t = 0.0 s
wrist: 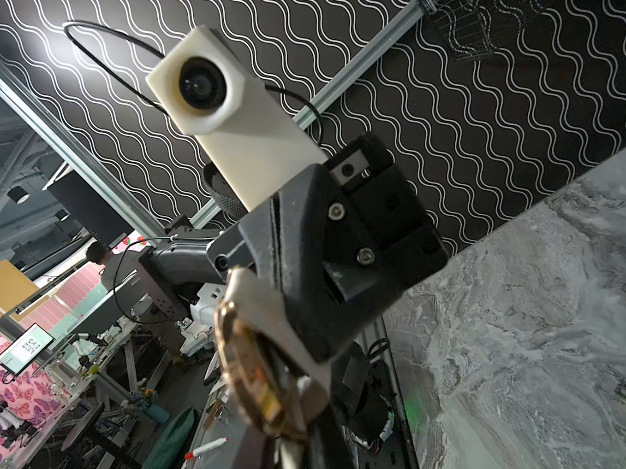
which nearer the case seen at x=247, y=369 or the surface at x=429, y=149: the case seen at x=247, y=369
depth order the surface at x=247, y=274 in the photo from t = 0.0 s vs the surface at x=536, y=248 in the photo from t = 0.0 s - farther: the surface at x=536, y=248 in the photo from t = 0.0 s
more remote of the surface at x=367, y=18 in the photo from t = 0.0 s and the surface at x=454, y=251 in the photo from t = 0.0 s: the surface at x=454, y=251 in the photo from t = 0.0 s
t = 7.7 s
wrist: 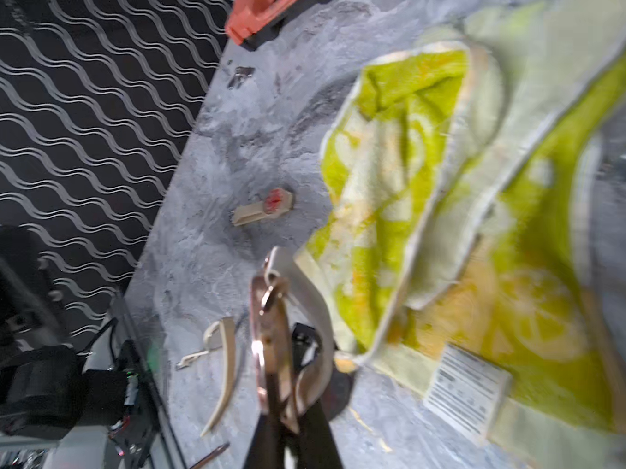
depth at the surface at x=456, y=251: 18.1 centimetres
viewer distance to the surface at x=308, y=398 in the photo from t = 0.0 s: 7.3 centimetres
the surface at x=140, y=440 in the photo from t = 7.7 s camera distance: 36.6 centimetres
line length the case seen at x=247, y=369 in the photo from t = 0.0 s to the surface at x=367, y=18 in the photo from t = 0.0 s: 61.0 centimetres
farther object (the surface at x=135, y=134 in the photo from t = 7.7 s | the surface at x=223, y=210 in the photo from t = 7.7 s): the surface at x=135, y=134 in the photo from t = 7.7 s
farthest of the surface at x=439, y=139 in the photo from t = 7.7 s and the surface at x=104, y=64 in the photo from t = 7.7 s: the surface at x=104, y=64 in the photo from t = 7.7 s
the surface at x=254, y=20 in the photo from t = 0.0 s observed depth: 53.2 centimetres
